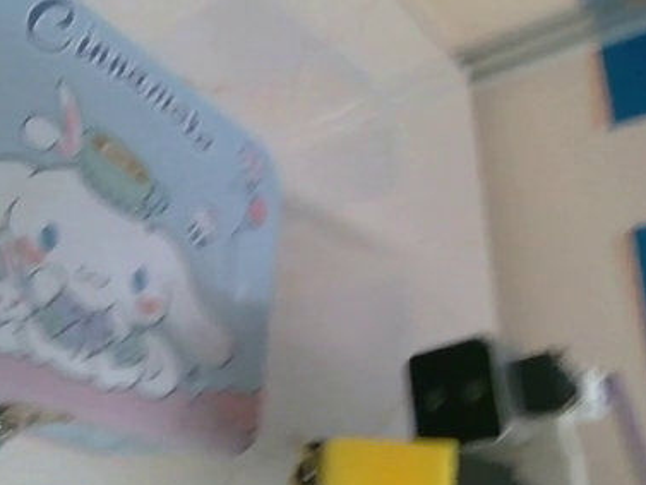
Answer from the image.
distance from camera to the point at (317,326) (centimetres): 43.1
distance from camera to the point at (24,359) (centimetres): 16.9
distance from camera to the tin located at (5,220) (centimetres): 17.4
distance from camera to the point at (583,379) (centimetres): 26.7
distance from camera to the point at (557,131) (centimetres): 78.6
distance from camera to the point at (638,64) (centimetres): 76.0
